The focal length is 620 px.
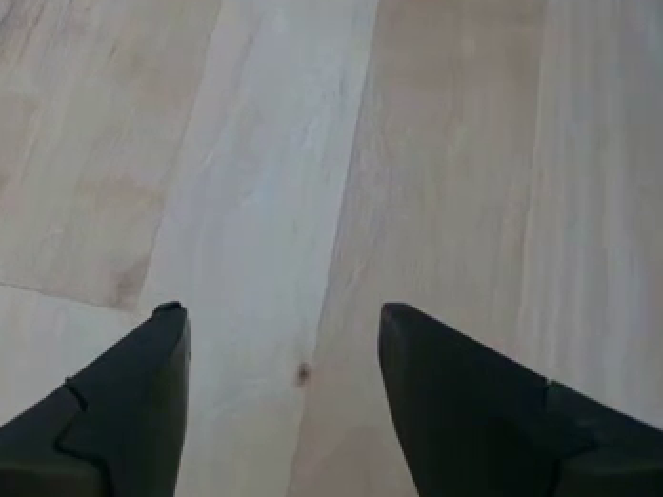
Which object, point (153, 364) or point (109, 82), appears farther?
point (109, 82)

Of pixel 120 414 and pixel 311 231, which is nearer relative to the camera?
pixel 120 414

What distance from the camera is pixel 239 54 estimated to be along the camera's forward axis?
0.583 feet

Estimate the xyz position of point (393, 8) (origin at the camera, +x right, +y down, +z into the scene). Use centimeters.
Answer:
(1.8, -7.1, 18.5)

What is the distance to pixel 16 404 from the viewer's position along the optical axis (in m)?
0.144

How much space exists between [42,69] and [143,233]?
2.49 inches

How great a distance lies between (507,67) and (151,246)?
111 mm

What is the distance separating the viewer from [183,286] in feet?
0.511

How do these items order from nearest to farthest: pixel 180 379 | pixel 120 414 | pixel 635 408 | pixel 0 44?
pixel 120 414
pixel 180 379
pixel 635 408
pixel 0 44

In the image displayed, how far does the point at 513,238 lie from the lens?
0.165 metres

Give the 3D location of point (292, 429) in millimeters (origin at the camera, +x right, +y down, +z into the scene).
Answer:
(-10, 43, 147)

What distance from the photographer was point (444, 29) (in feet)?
0.602

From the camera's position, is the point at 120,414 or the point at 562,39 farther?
the point at 562,39

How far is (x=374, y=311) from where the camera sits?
0.157m

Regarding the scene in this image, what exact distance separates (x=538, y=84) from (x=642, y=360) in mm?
76

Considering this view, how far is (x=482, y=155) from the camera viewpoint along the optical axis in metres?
0.172

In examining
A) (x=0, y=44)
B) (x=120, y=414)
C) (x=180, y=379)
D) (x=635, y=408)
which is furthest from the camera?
(x=0, y=44)

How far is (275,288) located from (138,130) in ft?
0.198

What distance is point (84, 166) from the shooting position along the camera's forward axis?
0.538ft

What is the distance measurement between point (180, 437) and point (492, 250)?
0.325 feet

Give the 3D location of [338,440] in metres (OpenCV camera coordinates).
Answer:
(0.001, 0.045, 0.147)

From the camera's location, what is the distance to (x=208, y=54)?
17.7 cm
